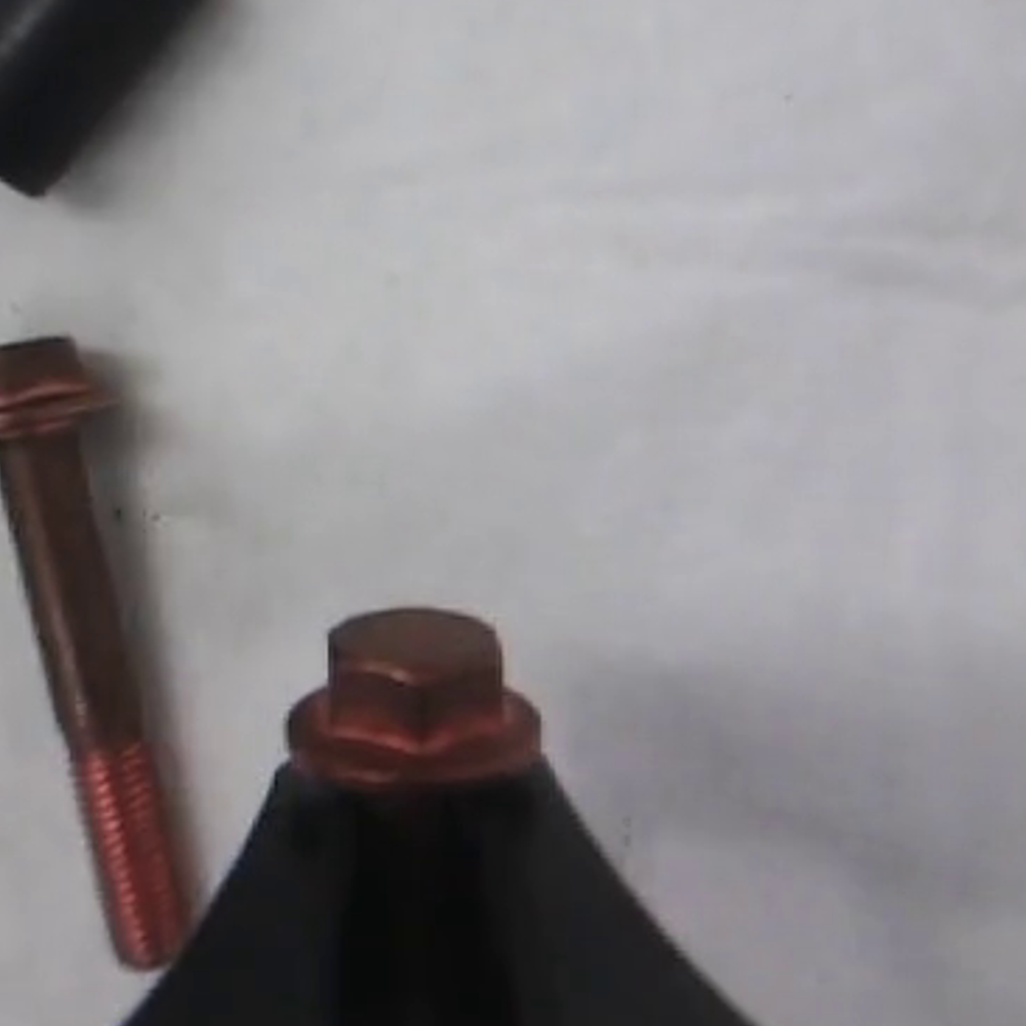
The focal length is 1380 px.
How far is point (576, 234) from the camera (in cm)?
15.3
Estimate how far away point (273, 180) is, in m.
0.156
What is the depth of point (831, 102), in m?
0.149
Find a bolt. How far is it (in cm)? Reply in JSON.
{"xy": [26, 399], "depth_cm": 14.7}
